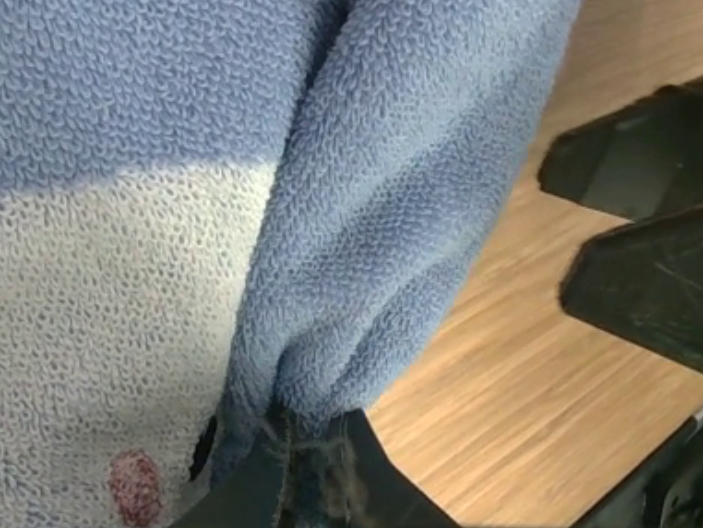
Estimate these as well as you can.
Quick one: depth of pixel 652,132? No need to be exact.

17 centimetres

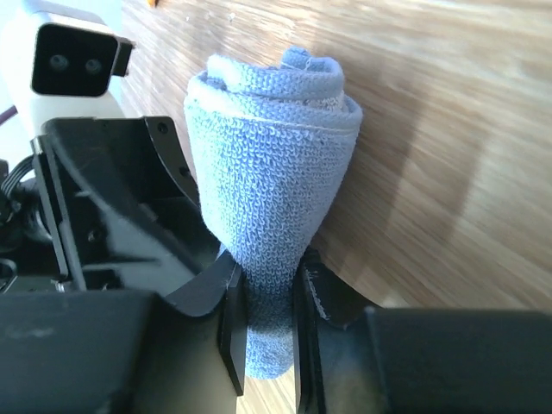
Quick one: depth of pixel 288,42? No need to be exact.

16 centimetres

